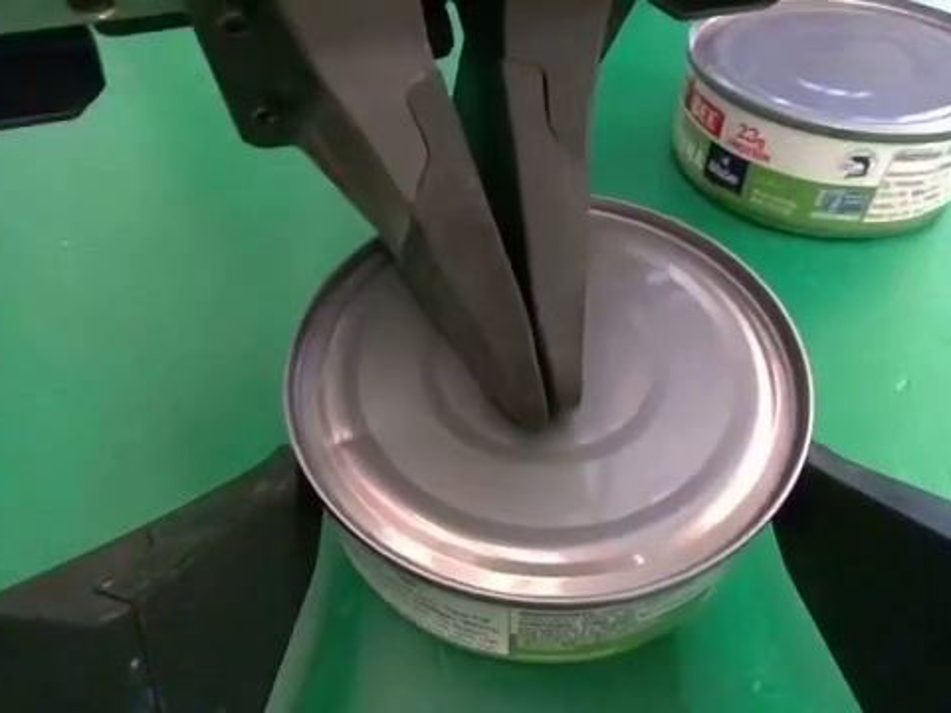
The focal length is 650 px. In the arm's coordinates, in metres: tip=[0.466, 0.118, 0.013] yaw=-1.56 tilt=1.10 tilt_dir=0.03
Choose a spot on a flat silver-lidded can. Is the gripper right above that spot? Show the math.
Flat silver-lidded can: pixel (557, 432)
Going straight down, the gripper lands at: (547, 468)
Error right in the picture ≈ 0.001 m
Error up in the picture ≈ -0.001 m
Picture right, in the arm's axes = (cos(yaw), sin(yaw)) = (cos(-1.56), sin(-1.56)) = (0.011, -1.000)
Picture up, in the arm's axes = (-sin(yaw), cos(yaw)) = (1.000, 0.011)
Move = error right × picture right + error up × picture up = 0.001 × (0.011, -1.000) + (-0.001) × (1.000, 0.011) = (-0.001, -0.001) m
Target = tip + move = (0.466, 0.118) + (-0.001, -0.001) = (0.465, 0.117) m
Length of the move = √((-0.001)² + (-0.001)²) = 0.001 m
Lined up (within 0.02 m)? 0.001 < 0.02, so yes
